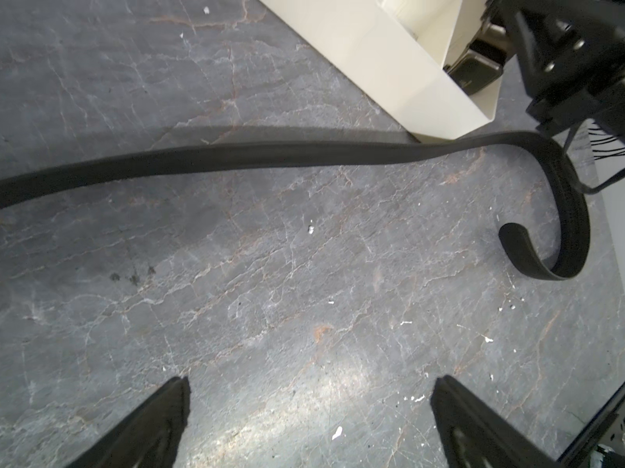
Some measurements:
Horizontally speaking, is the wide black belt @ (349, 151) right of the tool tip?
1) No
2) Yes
2) Yes
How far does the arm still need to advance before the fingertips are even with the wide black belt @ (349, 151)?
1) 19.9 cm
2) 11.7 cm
1) 19.9 cm
